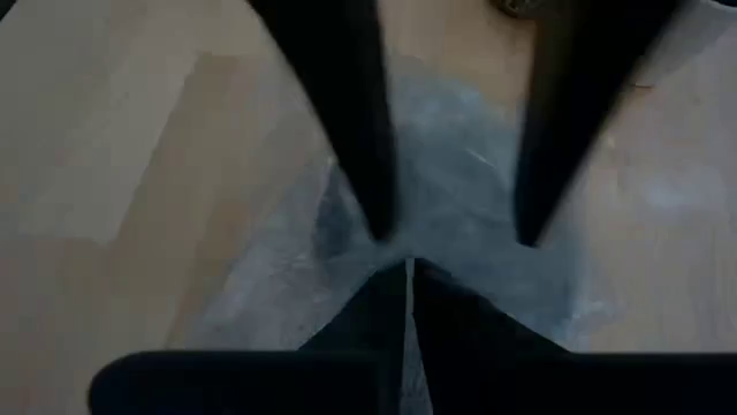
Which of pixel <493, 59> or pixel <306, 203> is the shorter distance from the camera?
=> Pixel <306, 203> is closest.
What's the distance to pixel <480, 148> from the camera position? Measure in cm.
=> Roughly 26 cm.
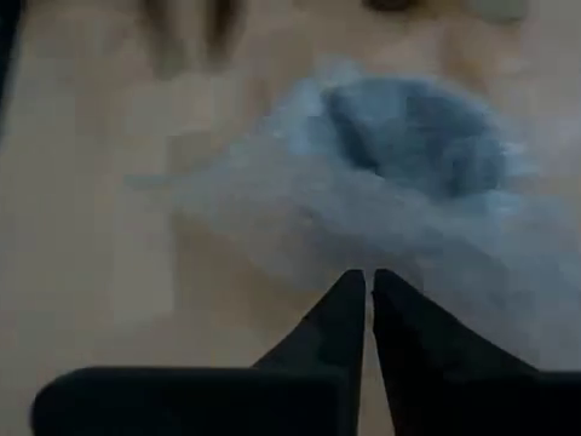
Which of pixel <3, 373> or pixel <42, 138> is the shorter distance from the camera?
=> Pixel <3, 373> is closest.
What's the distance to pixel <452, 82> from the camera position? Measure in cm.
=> Roughly 33 cm.
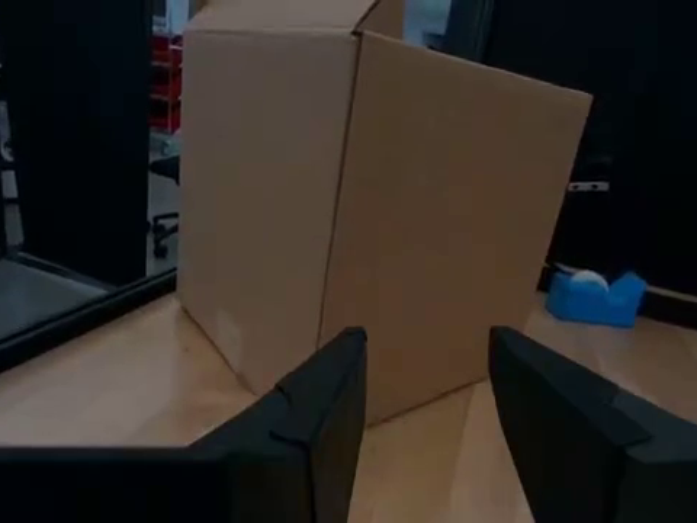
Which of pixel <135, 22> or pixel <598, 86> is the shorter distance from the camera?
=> Pixel <598, 86> is closest.
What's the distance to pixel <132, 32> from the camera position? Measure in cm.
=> Roughly 151 cm.
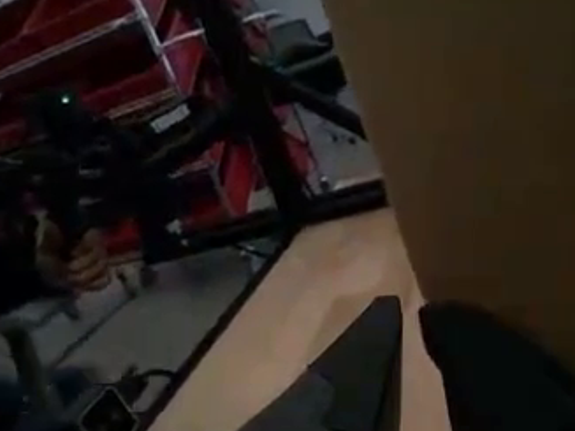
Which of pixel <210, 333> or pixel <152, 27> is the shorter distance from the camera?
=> Pixel <210, 333> is closest.
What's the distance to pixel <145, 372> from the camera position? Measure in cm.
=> Roughly 56 cm.
